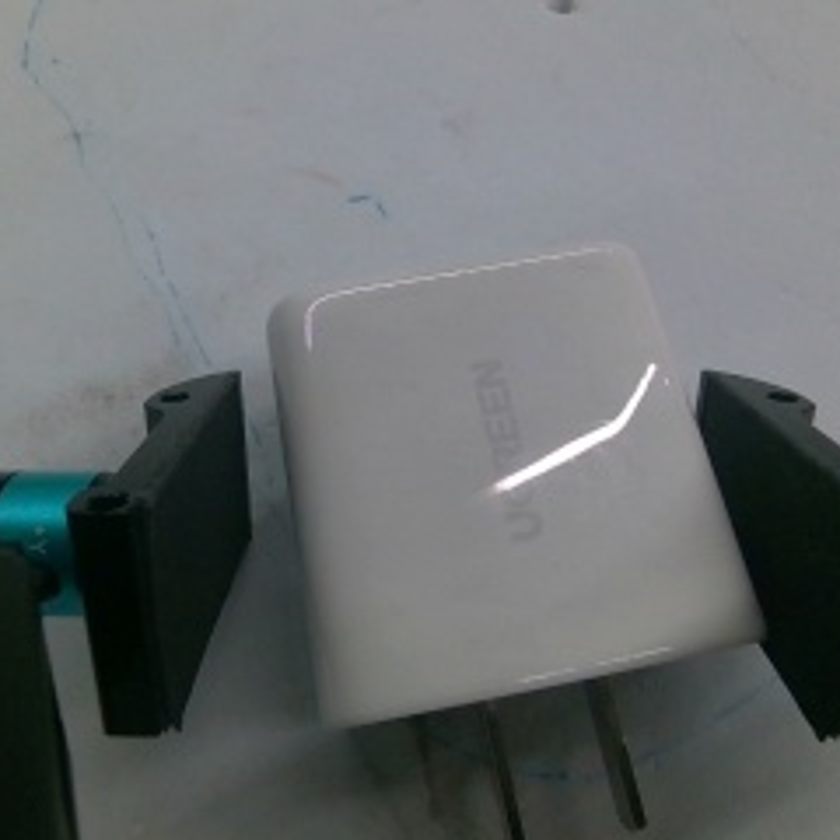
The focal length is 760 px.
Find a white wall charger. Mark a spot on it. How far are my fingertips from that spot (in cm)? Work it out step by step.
Where the fingertips would meet: at (467, 470), depth ≈ 11.4 cm
White wall charger: at (523, 565), depth ≈ 7.9 cm
Forward = object depth - fingertip depth = 7.9 - 11.4 = -3.5 cm
Right of the fingertips ≈ 0.3 cm
Down from the fingertips ≈ 0.8 cm
Distance = √(forward² + right² + down²) = √((-3.5)² + 0.3² + 0.8²) = 3.6 cm
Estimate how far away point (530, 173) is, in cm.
12.7
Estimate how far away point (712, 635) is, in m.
0.071
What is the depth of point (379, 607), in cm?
7.8
